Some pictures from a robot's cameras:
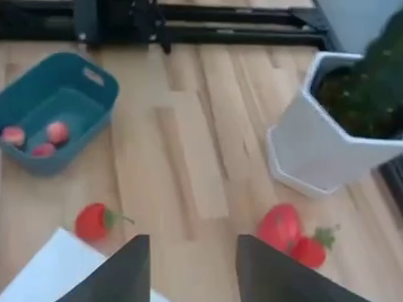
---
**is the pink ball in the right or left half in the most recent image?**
left

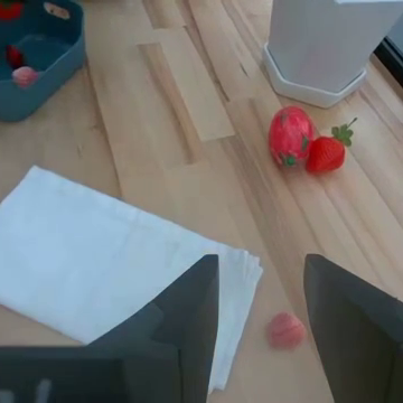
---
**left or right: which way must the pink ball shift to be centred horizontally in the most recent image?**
left

